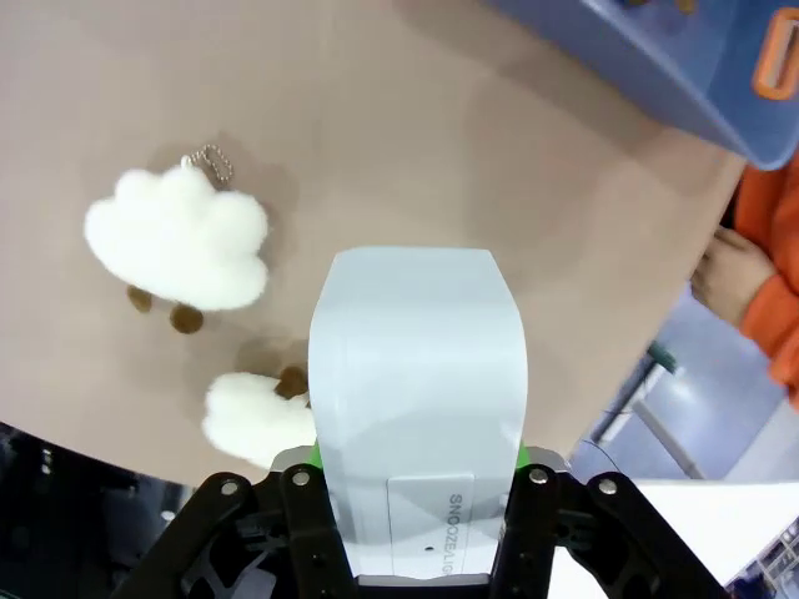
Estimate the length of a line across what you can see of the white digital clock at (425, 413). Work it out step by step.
Real span ≈ 4.4 cm
Endpoints: (313, 413), (524, 413)
Span in pixels = 524 - 313 = 211 px
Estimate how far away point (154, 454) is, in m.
0.313
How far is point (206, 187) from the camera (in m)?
0.207
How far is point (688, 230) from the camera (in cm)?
30.3
